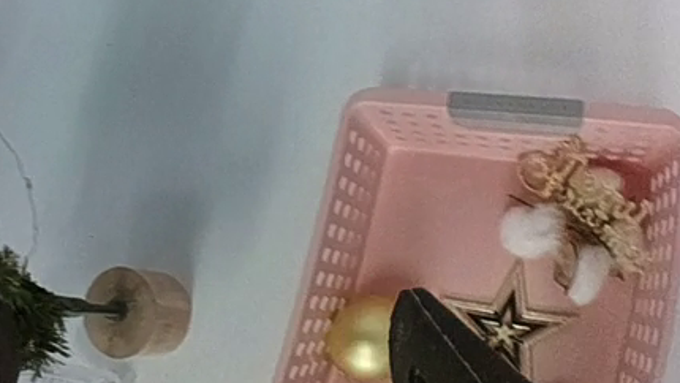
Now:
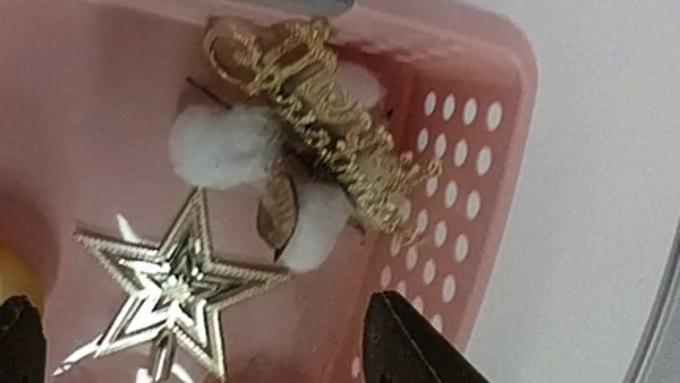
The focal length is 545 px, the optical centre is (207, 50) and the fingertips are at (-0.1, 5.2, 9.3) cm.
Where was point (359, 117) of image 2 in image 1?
[606, 193]
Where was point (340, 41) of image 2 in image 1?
[592, 153]
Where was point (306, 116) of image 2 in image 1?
[578, 203]
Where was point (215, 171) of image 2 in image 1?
[528, 243]
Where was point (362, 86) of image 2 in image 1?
[610, 179]
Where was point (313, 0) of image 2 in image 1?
[567, 121]
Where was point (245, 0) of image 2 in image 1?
[535, 133]
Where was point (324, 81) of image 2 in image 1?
[584, 175]
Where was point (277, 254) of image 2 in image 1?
[566, 291]
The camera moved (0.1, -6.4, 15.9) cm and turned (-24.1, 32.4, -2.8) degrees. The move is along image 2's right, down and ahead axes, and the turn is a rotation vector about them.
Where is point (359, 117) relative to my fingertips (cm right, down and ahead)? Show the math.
In image 1: (606, 193)
Lens distortion: too large to triangulate
Depth ≈ 18.9 cm
Right of the camera ≈ 5.5 cm
Down from the camera ≈ 2.4 cm
From the fingertips = (right, down, depth) − fingertips = (5.5, 2.4, 18.9) − (-0.1, 5.2, 9.3) = (5.6, -2.8, 9.6) cm
Between the fingers? no
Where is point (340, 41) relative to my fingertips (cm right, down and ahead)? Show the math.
In image 1: (592, 153)
Lens distortion: too large to triangulate
Depth ≈ 20.3 cm
Right of the camera ≈ 5.1 cm
Down from the camera ≈ -0.3 cm
From the fingertips = (right, down, depth) − fingertips = (5.1, -0.3, 20.3) − (-0.1, 5.2, 9.3) = (5.2, -5.5, 11.0) cm
Between the fingers? no
